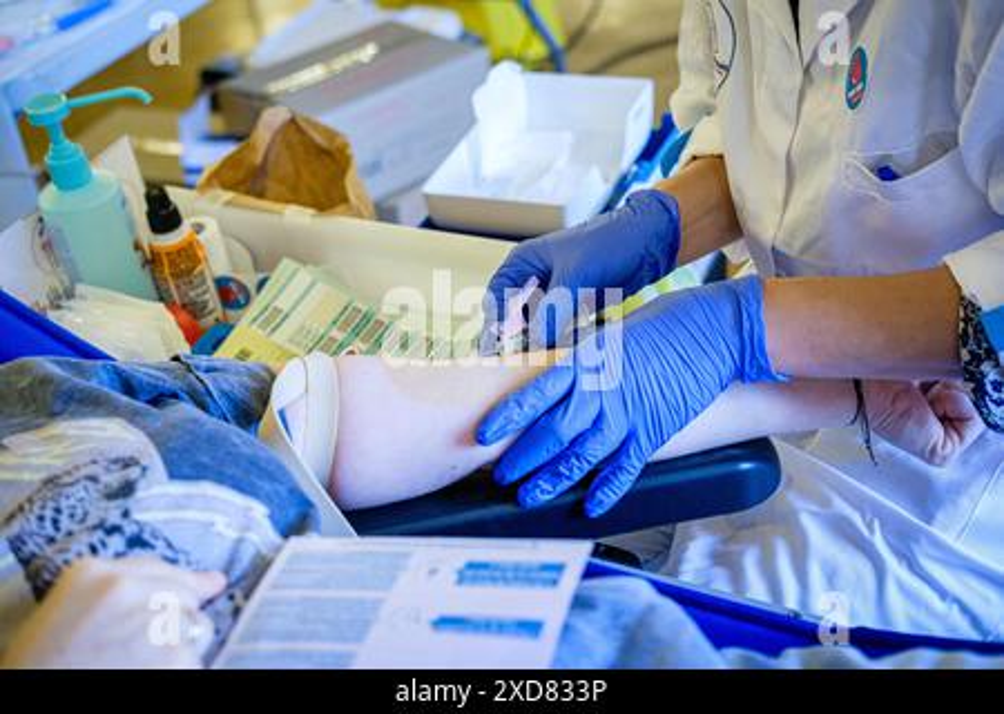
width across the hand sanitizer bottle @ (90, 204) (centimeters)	6.5
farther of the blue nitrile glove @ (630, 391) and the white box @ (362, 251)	white box
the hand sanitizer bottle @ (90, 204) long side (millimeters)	165
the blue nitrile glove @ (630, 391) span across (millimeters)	92
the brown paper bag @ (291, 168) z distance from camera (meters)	1.475
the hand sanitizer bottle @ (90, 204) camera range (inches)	50.2
